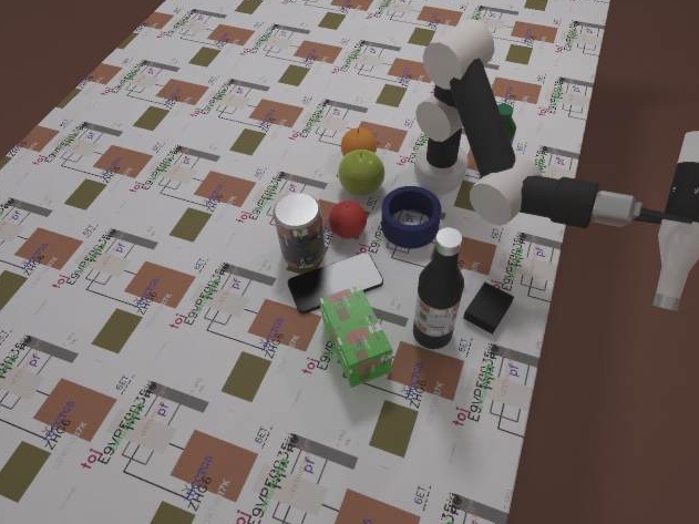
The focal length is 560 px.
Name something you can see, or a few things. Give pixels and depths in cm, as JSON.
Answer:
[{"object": "phone", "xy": [333, 280], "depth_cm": 90.1}, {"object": "box", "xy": [356, 336], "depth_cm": 76.9}, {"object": "bottle", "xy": [678, 234], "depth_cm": 71.7}]

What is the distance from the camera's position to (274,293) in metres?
0.90

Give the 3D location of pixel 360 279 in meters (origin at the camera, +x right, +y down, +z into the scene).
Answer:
(0.018, 0.029, 0.900)

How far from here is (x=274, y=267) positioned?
0.93 metres

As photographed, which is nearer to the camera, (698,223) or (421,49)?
(698,223)

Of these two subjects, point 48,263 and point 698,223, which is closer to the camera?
point 698,223

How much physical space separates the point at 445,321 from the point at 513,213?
183 mm

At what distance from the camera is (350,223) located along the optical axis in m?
0.92

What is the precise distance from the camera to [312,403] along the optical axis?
2.591 ft

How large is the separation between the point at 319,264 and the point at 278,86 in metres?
0.49

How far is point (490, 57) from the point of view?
33.21 inches

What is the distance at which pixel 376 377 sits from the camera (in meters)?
0.81

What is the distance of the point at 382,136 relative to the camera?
1.11m

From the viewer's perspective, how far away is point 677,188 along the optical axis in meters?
0.73

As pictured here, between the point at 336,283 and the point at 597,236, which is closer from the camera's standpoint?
the point at 336,283

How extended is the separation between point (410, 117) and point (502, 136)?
1.197 ft

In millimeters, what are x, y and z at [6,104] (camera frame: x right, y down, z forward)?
(-1410, -646, 2292)

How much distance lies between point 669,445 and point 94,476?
1327 mm
